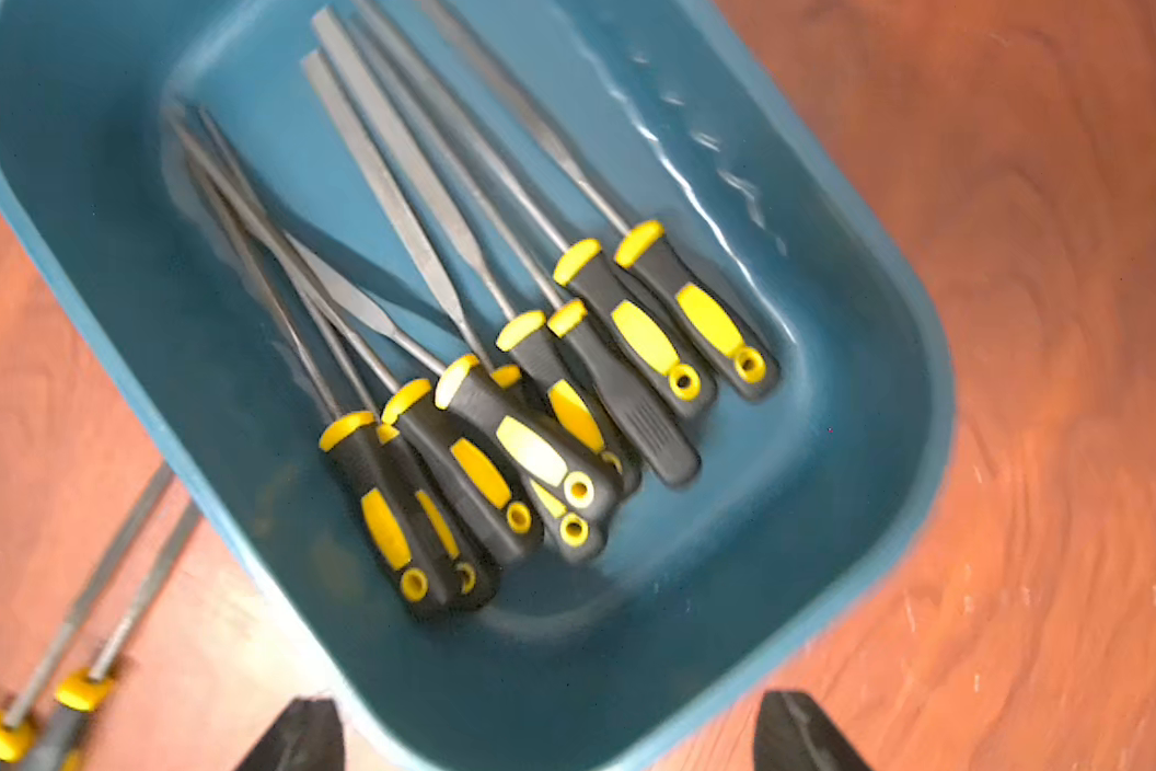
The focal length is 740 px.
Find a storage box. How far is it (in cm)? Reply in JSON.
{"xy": [82, 76], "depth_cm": 22.3}
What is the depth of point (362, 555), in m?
0.221
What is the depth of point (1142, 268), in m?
0.230
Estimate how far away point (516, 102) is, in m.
0.232
